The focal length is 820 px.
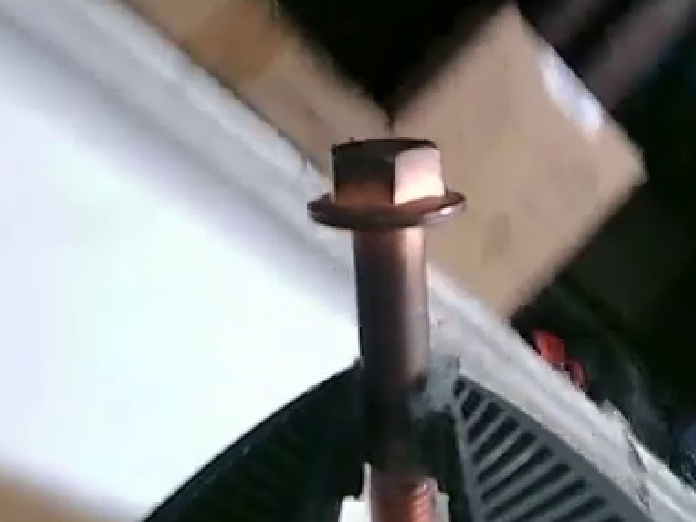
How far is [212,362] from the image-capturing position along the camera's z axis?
1.916ft

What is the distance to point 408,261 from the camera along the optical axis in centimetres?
11.9

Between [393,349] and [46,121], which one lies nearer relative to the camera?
[393,349]

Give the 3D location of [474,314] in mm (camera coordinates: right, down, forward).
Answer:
(112, 48, 723)

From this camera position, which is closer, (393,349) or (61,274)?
(393,349)

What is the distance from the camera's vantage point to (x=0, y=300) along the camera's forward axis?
0.50m

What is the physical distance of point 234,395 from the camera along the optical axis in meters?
0.60

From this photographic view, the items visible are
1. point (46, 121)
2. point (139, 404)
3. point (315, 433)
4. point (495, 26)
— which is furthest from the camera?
point (495, 26)

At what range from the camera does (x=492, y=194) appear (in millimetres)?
743

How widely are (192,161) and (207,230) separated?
49 mm

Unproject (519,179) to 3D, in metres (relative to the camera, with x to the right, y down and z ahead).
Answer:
(0.158, -0.075, 0.751)

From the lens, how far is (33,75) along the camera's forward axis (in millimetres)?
476

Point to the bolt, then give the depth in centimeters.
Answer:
[388, 323], 12.0 centimeters

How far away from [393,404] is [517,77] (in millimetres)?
645

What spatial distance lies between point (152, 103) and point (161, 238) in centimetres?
8.7

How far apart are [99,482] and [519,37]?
48.9cm

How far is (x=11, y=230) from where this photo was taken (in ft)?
1.61

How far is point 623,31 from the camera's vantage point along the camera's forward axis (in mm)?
766
